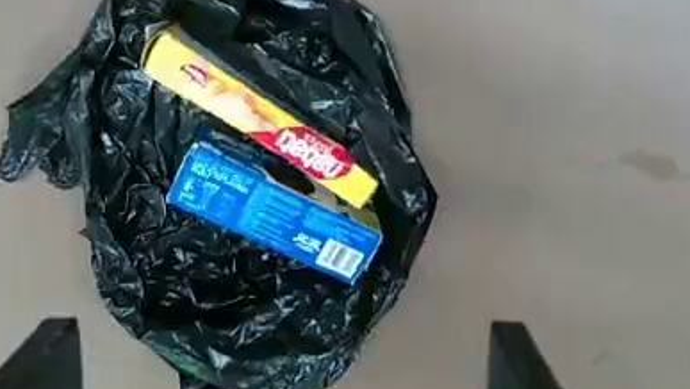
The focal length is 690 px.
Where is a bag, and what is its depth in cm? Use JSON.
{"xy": [218, 286], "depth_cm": 63.7}
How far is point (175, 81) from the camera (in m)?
0.504
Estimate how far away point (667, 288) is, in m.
0.690
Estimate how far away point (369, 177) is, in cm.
53.4
